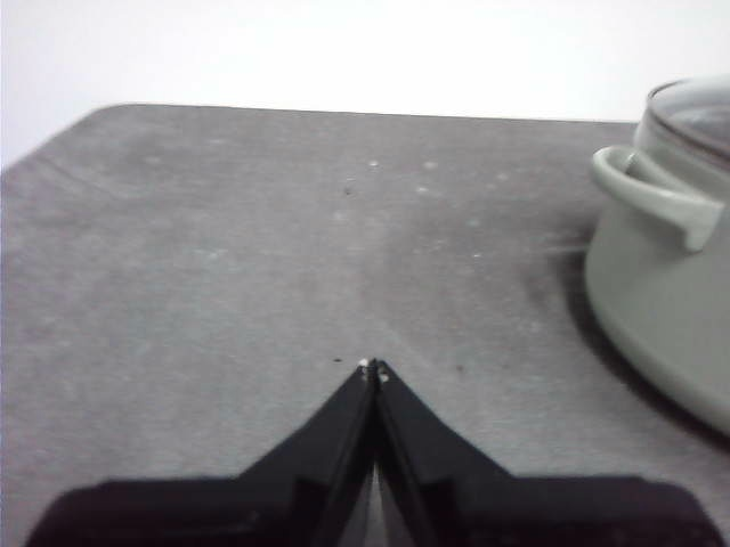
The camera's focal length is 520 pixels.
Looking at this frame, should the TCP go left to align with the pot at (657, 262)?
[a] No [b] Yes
a

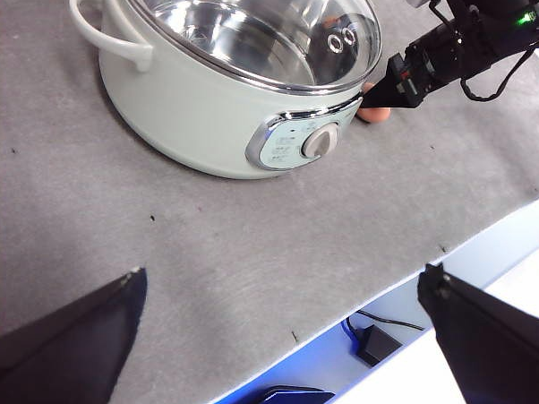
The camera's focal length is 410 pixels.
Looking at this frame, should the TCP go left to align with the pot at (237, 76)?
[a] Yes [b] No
a

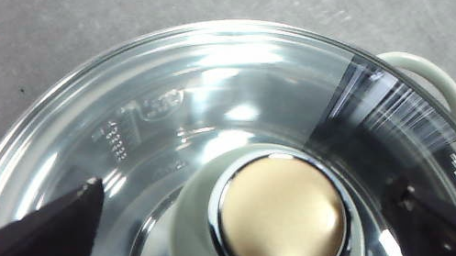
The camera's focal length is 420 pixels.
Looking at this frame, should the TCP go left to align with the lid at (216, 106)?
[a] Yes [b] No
a

